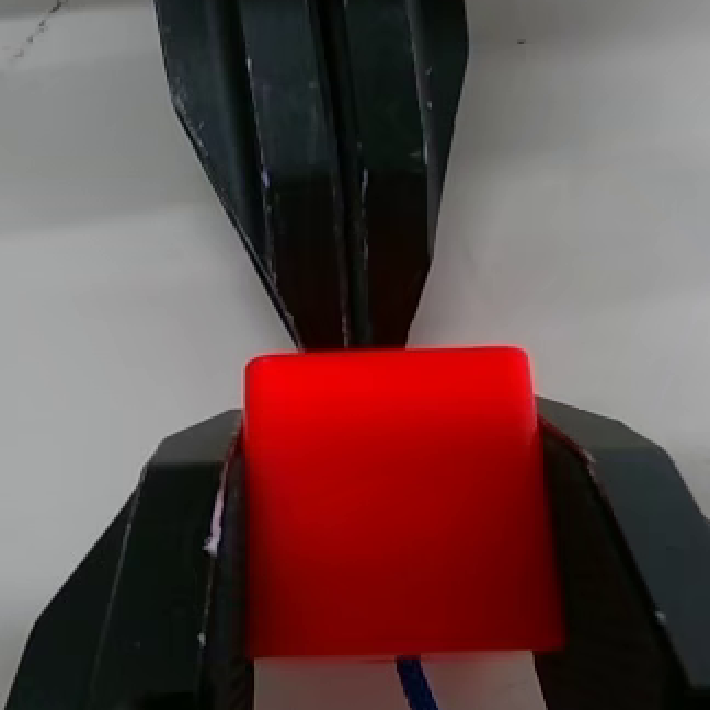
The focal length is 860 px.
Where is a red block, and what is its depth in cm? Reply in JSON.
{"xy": [395, 498], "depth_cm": 8.0}
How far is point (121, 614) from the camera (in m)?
0.063
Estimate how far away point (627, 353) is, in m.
0.105
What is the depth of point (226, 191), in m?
0.096
